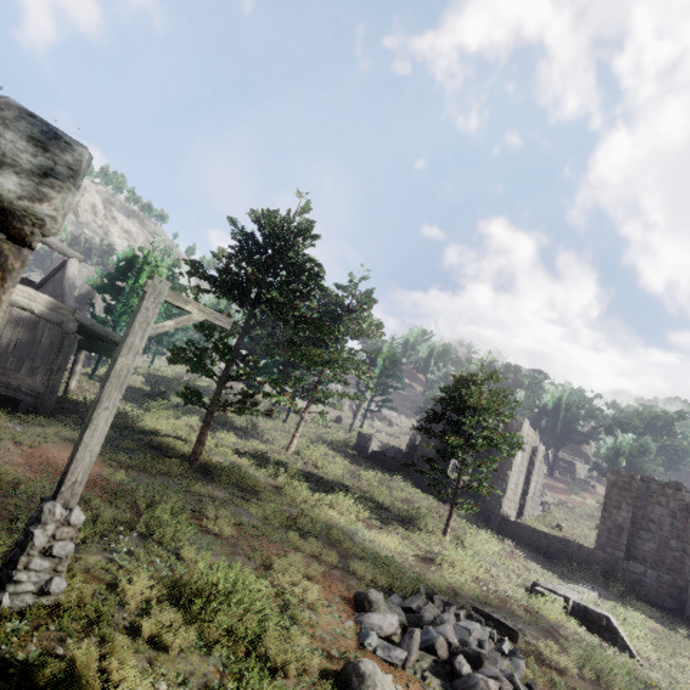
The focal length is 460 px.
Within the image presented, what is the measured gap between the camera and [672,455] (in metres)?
59.2

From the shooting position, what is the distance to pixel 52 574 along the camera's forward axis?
615 cm

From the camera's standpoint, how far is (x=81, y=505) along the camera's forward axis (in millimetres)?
10153

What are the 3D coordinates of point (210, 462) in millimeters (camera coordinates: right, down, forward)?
(-5102, 4427, 17168)

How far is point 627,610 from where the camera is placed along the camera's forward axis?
2016cm

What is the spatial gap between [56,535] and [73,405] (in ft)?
52.2

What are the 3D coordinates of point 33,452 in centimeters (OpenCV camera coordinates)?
(-810, 280, 1165)

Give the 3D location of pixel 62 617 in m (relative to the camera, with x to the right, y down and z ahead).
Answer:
(-3.72, 3.58, 5.94)

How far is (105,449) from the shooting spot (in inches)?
565

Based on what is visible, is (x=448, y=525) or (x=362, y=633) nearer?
(x=362, y=633)

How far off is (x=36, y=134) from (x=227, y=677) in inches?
269

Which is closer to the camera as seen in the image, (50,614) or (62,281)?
(50,614)

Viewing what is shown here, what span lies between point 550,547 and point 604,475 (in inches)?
1235

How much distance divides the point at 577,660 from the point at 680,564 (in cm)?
1470

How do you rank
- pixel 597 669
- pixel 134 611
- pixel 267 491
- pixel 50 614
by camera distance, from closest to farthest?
pixel 50 614
pixel 134 611
pixel 597 669
pixel 267 491

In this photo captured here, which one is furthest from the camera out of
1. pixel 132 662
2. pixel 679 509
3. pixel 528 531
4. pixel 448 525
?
pixel 528 531

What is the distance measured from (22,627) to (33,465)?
7075 millimetres

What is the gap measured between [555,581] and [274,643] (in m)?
18.2

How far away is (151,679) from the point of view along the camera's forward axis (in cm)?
521

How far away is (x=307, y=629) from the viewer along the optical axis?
802cm

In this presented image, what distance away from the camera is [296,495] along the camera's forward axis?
16787 millimetres

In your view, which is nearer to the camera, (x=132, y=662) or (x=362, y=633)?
(x=132, y=662)

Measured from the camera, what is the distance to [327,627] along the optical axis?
8.36 meters
